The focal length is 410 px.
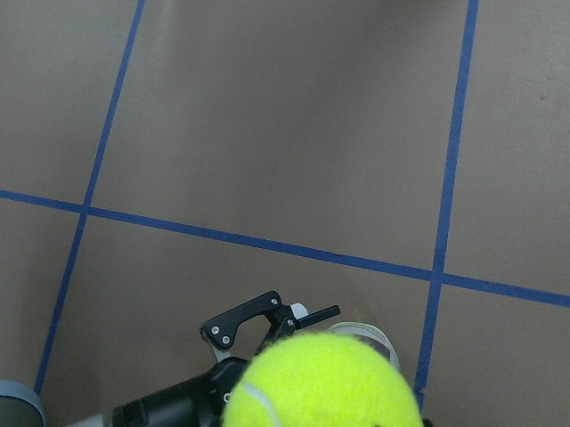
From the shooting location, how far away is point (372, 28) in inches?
17.47

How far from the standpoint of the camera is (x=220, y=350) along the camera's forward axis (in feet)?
0.956

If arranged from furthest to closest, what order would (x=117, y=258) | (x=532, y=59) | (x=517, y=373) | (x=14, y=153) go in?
1. (x=14, y=153)
2. (x=117, y=258)
3. (x=532, y=59)
4. (x=517, y=373)

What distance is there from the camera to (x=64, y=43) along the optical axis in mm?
542

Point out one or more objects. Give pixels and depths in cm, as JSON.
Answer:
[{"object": "ball", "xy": [324, 382], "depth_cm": 13.8}]

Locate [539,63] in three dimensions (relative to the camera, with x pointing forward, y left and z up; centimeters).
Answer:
(39.8, -24.7, 14.5)

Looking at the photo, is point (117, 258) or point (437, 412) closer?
point (437, 412)

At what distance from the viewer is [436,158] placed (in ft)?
1.329

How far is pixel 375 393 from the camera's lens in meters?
0.140

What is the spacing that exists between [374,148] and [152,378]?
0.335m

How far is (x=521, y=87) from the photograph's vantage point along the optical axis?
0.398 metres

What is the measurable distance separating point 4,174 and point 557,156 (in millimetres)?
631

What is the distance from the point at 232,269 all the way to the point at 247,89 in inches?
8.03

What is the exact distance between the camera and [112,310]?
1.504 feet

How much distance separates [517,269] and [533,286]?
0.063ft

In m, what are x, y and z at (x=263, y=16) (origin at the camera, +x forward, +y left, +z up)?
(0.478, 0.026, 0.228)

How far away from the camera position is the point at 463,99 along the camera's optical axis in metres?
0.409

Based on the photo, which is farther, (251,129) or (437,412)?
(251,129)
